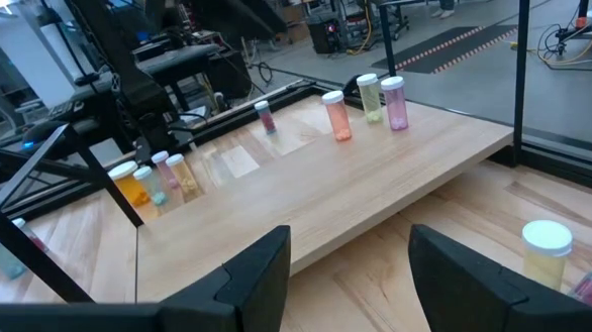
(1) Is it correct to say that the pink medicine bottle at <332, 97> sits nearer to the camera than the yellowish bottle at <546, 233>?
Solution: no
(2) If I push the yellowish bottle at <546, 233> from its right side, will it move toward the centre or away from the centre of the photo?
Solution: toward the centre
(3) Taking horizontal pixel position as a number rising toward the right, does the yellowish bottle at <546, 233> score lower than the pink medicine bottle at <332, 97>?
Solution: no
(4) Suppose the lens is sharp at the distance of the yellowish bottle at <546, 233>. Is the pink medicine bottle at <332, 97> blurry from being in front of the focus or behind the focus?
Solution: behind the focus
